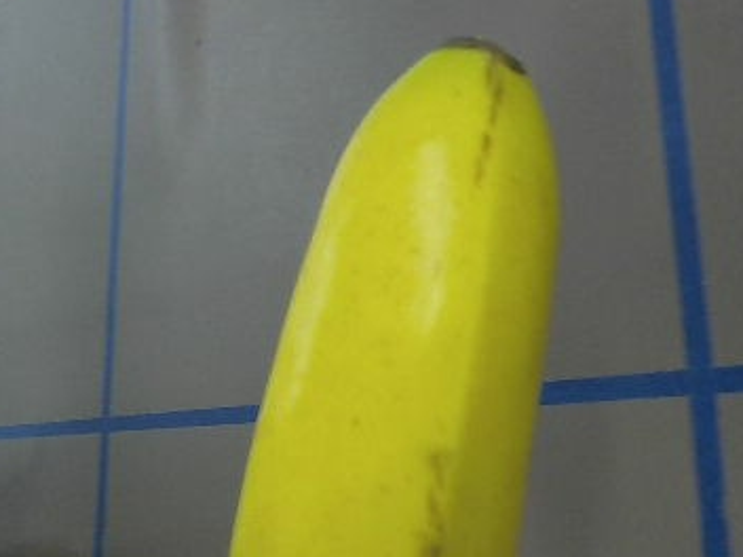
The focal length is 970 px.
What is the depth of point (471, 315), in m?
0.134
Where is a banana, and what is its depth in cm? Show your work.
Location: (380, 505)
Endpoints: (261, 414), (529, 448)
Size in pixels = √((529 - 261)² + (448 - 414)²) = 270 px
Physical size ≈ 3.8 cm
Distance from the camera = focal length · physical size / size in pixels = 970 · 3.8 / 270 = 13.7 cm
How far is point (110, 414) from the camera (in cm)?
65.1
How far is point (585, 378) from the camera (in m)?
0.401
